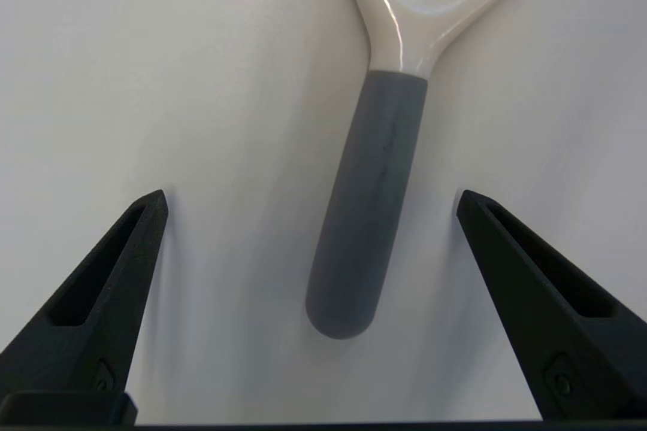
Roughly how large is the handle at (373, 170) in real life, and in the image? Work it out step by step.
Actual span ≈ 8.2 cm
Edge pixels: (332, 337), (398, 73)
Span in pixels = sqrt((398 - 332)^2 + (337 - 73)^2) = 272 px
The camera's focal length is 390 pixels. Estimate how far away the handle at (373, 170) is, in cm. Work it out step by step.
Depth = focal length * actual span / span in pixels = 390 * 8.2 / 272 = 11.8 cm
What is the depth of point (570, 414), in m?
0.075
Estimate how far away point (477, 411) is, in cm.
16.0
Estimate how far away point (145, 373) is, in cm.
15.6
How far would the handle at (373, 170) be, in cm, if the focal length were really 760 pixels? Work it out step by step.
Depth = focal length * actual span / span in pixels = 760 * 8.2 / 272 = 22.9 cm
